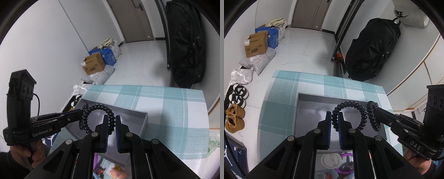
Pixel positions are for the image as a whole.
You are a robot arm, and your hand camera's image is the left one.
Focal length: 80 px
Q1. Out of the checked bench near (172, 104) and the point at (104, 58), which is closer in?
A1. the checked bench near (172, 104)

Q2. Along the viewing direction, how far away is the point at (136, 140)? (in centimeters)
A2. 6.7 centimeters

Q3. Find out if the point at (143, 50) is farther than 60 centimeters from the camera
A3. yes

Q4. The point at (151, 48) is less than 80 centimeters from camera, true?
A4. no

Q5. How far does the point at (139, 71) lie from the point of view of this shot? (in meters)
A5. 1.011 meters

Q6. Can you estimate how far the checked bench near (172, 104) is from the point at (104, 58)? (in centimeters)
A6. 116.6 centimeters

